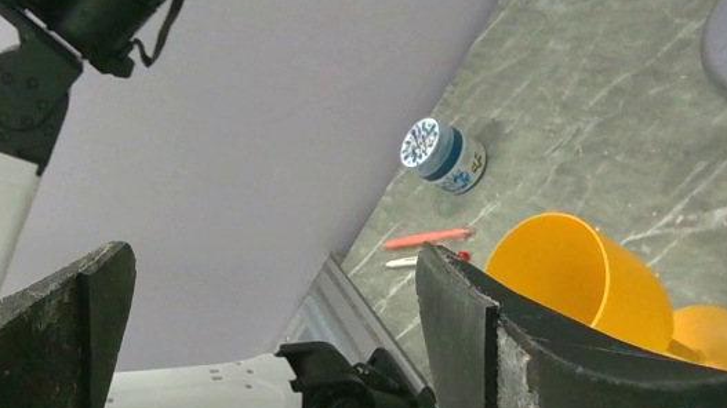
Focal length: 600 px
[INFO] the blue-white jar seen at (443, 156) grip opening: 2.4 in.
